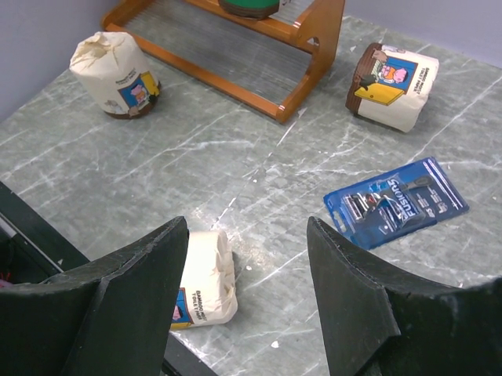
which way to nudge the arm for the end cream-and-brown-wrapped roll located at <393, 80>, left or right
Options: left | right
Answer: right
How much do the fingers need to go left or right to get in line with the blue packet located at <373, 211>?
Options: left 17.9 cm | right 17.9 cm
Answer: right 17.9 cm
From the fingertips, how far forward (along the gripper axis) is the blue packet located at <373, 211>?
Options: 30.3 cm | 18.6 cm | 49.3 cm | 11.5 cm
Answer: 18.6 cm
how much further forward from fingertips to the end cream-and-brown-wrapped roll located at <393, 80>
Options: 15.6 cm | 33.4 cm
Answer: 33.4 cm
